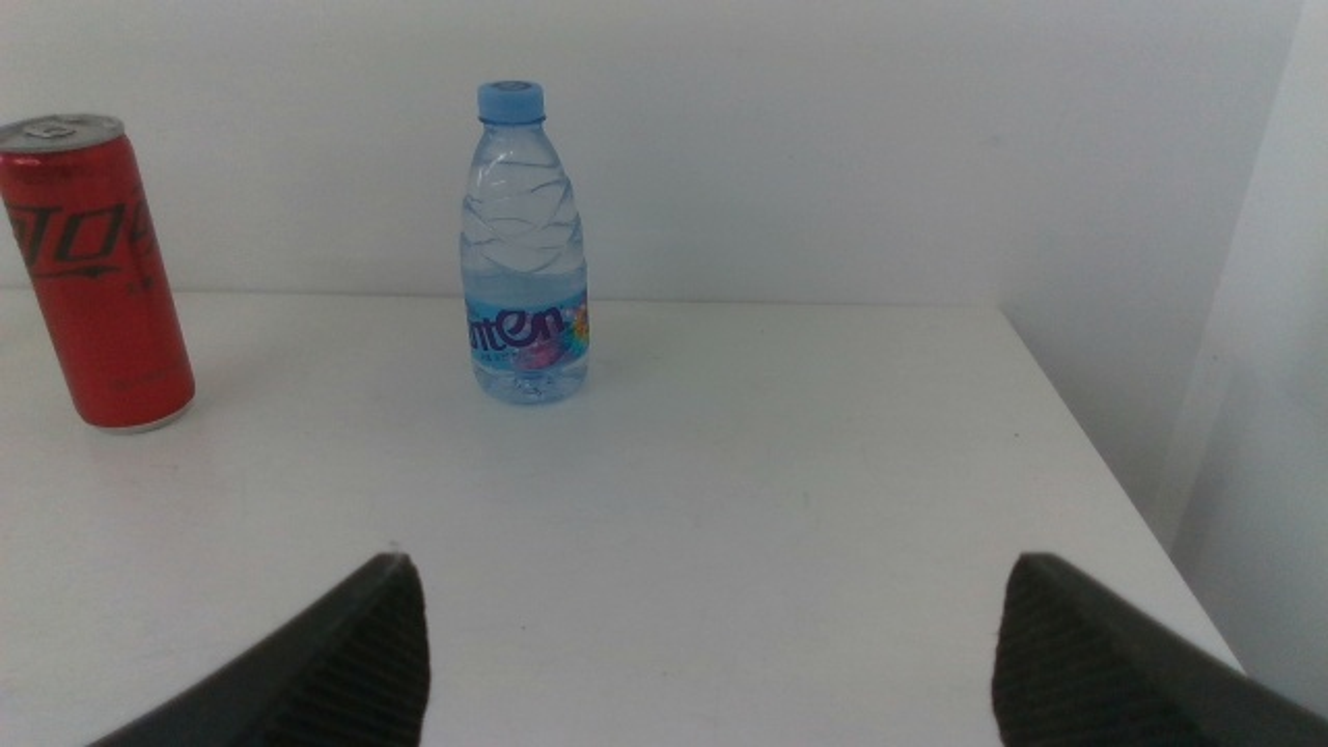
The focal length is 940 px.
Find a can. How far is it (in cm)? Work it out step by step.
Pixel: (96, 268)
Edge pixels: (51, 114), (135, 429)
Size in the image = √((135 − 51)² + (429 − 114)²) = 326 px
Actual size ≈ 15.9 cm
Depth = focal length × actual size ÷ size in the image = 940 × 15.9 ÷ 326 = 45.8 cm
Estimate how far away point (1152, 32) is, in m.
0.565
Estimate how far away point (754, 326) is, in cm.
62.3
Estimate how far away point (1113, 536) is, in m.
0.423
